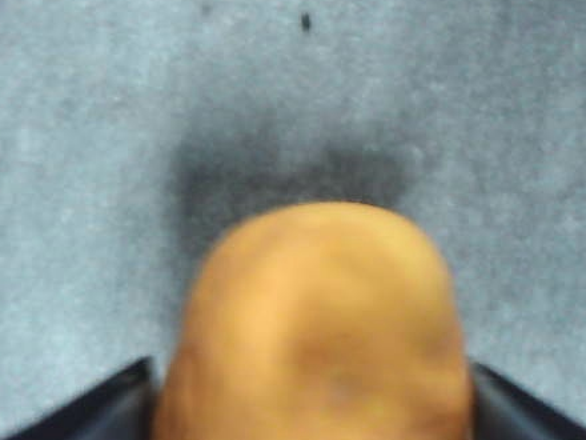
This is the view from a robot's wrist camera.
Please tell me the depth of the spot at [558, 270] as seen from the camera.
A) 148 mm
B) 100 mm
C) 68 mm
Answer:
A
The spot at [300, 267] or the spot at [211, 48]: which one is farther away from the camera?
A) the spot at [211, 48]
B) the spot at [300, 267]
Answer:
A
Less than 200 mm from the camera: is that where the spot at [342, 328] is?
A) Yes
B) No
Answer:
A
